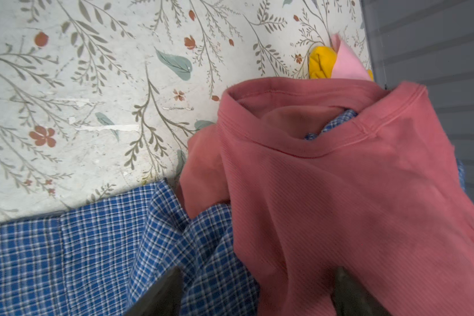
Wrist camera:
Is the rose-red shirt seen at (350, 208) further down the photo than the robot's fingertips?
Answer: No.
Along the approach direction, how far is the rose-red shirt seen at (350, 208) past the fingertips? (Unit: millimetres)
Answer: Around 24 mm forward.
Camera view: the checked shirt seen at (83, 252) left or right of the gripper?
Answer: Left, that's it.
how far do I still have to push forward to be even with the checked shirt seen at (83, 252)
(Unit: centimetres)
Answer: 4.9 cm forward.
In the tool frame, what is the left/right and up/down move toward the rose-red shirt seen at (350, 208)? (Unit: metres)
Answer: It's 0.052 m right and 0.021 m up in the gripper's frame.
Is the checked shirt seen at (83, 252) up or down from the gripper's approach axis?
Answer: For pointing at the checked shirt seen at (83, 252), the required vertical shift in the tool frame is down.
